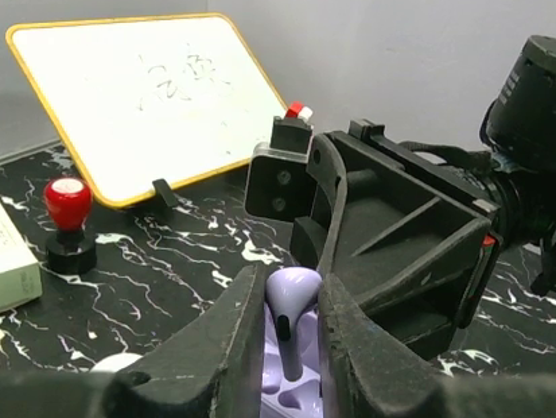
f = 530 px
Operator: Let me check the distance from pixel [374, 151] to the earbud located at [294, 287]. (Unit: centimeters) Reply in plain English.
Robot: Straight-line distance, pixel [374, 151] to the earbud located at [294, 287]: 12.6 cm.
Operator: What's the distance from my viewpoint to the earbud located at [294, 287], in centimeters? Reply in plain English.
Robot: The earbud located at [294, 287] lies at roughly 14.2 cm from the camera.
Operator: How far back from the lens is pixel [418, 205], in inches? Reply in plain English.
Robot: The distance from the camera to pixel [418, 205] is 8.9 in.
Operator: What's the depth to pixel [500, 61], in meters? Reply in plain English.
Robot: The distance from the camera to pixel [500, 61] is 0.592 m.
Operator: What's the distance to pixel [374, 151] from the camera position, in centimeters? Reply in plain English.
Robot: The depth of pixel [374, 151] is 25.0 cm.
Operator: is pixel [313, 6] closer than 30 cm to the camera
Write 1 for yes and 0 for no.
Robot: 0
